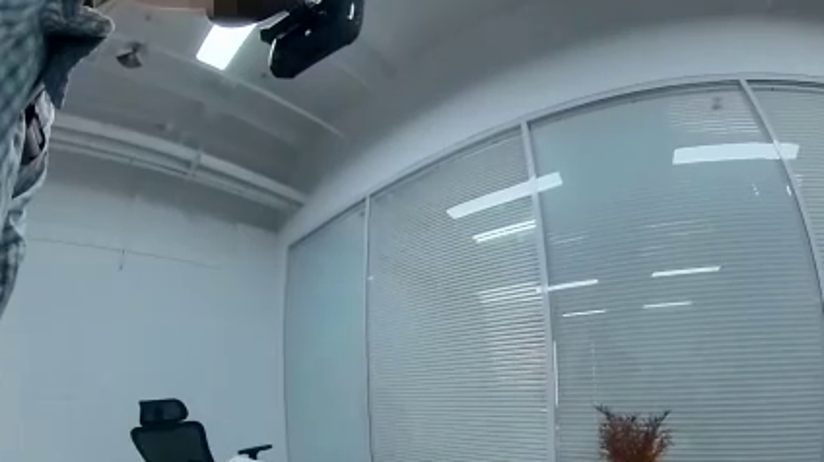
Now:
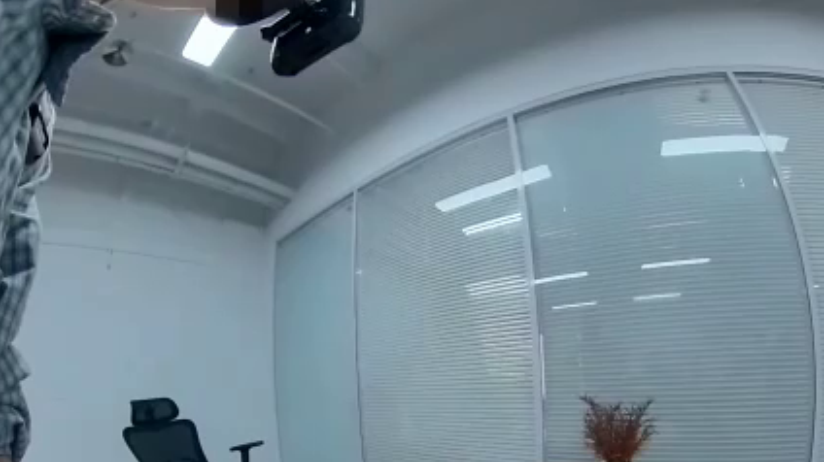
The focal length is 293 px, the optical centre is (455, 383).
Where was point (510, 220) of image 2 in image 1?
[522, 227]
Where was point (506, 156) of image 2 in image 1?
[519, 163]
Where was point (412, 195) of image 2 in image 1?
[424, 201]
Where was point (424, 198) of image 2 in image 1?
[436, 205]
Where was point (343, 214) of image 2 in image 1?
[354, 220]
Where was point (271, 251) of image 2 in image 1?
[282, 255]
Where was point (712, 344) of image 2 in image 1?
[726, 353]
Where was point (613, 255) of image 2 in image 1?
[626, 263]
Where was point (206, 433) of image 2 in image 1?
[214, 436]
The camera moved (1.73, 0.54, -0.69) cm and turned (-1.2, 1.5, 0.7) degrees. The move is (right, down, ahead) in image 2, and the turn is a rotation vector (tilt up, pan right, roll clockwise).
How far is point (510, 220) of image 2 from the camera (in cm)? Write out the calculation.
In image 1: (522, 227)
Lens distortion: too large to triangulate
Depth: about 117.6 cm
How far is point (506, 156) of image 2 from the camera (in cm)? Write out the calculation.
In image 1: (519, 163)
Lens distortion: too large to triangulate
Depth: about 116.0 cm
